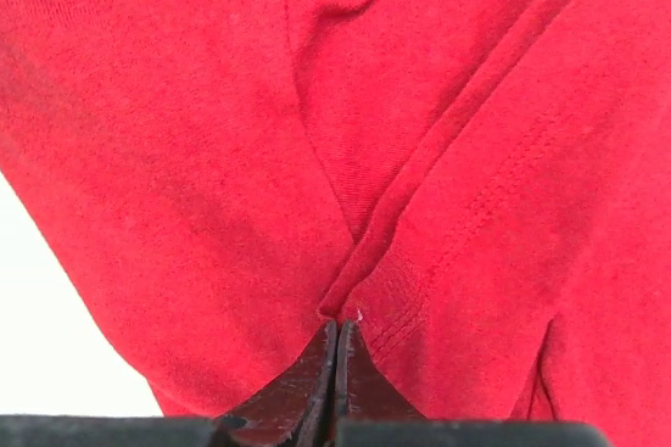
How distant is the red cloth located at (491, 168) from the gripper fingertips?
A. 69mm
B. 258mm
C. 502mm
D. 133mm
A.

